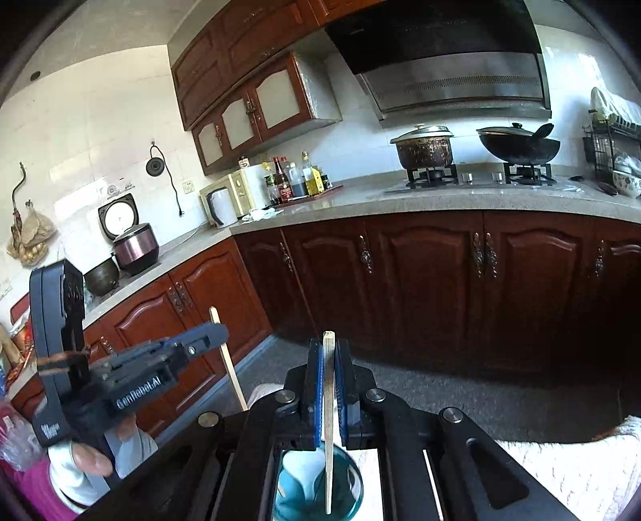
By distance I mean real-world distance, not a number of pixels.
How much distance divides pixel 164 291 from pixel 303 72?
4.118ft

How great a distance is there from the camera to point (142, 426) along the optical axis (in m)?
0.884

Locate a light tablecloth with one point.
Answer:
(569, 465)

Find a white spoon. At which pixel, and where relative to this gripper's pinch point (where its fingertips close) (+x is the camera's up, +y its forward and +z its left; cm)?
[305, 473], offset (-21.0, 12.6, 2.4)

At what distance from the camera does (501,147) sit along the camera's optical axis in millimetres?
576

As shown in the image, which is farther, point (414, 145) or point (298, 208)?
point (298, 208)

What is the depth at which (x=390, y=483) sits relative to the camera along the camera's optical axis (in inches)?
1.76

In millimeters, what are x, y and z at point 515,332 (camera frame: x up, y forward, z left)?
(-166, 664, -679)

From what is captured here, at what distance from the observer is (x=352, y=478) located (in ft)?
0.653

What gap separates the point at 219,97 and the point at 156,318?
1.328 meters

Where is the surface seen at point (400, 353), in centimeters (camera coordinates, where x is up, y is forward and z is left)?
(-30.9, 104.9, -34.7)

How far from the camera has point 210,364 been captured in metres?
1.225

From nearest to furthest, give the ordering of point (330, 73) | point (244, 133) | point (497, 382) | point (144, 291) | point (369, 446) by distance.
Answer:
point (369, 446), point (497, 382), point (144, 291), point (330, 73), point (244, 133)

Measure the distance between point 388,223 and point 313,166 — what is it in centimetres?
66.8

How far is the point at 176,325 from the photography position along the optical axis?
105.2cm

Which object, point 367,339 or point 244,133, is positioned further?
point 244,133

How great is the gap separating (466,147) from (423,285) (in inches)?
29.12

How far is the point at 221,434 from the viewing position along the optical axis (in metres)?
0.063

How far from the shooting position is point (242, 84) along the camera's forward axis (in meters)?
1.025
